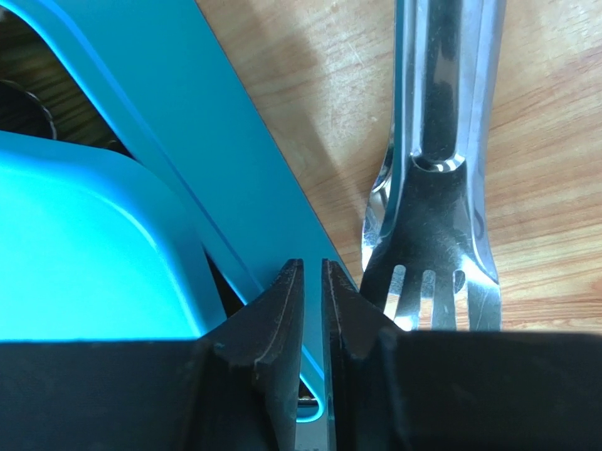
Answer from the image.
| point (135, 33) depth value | 11.4 centimetres. |
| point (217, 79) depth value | 14.0 centimetres. |
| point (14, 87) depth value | 13.0 centimetres. |
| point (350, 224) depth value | 17.5 centimetres. |
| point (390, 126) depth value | 14.2 centimetres. |
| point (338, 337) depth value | 7.8 centimetres. |
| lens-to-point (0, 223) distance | 12.4 centimetres. |
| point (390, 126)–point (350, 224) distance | 4.9 centimetres. |
